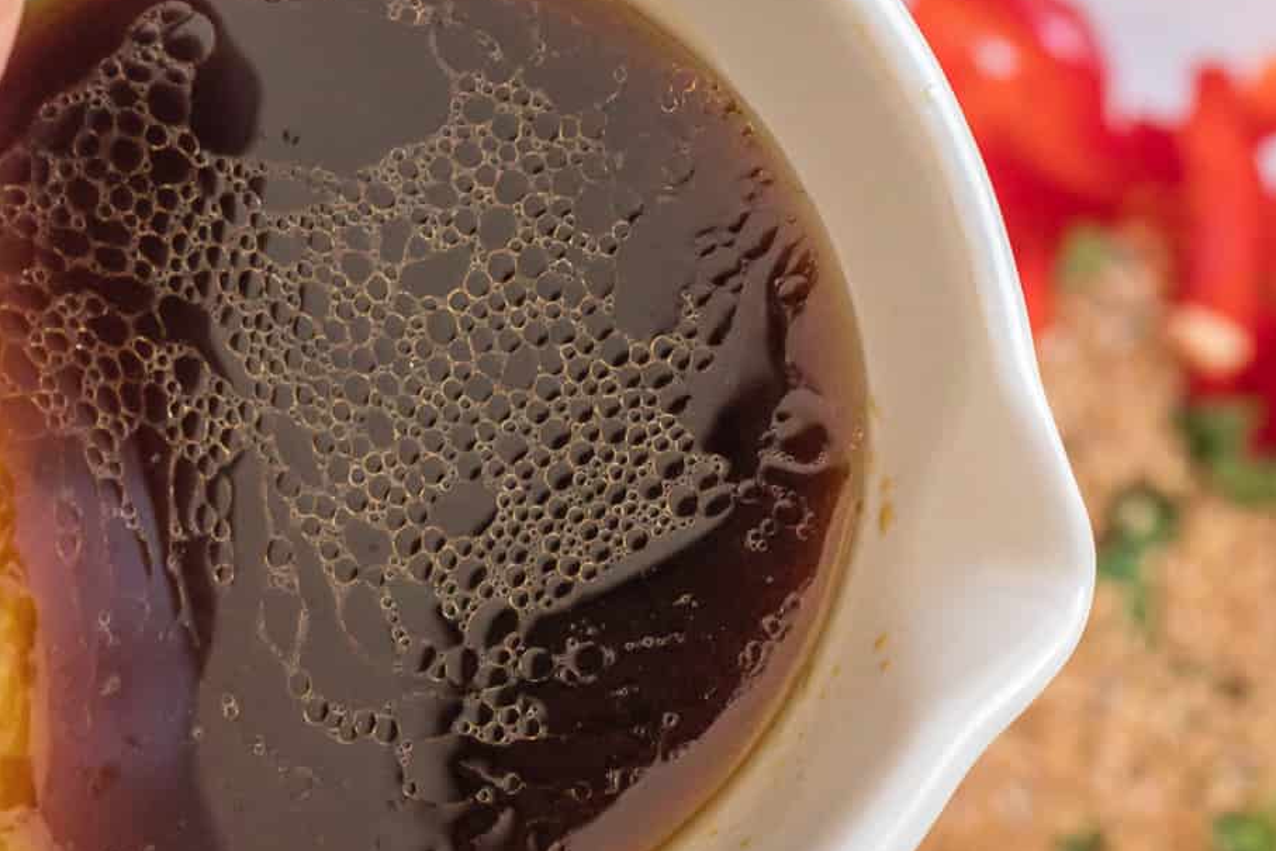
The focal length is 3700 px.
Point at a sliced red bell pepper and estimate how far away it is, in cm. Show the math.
Pixel: (1220, 231)
Edge pixels: (1213, 65), (1220, 376)
Size in pixels = sqrt((1220 - 1213)^2 + (376 - 65)^2) = 311 px
True size ≈ 4.2 cm
Depth = focal length * true size / size in pixels = 3700 * 4.2 / 311 = 50.0 cm
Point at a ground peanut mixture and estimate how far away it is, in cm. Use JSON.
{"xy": [1137, 736], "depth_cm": 50.2}
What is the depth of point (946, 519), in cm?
35.5
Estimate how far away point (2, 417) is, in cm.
36.4
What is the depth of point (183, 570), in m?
0.359
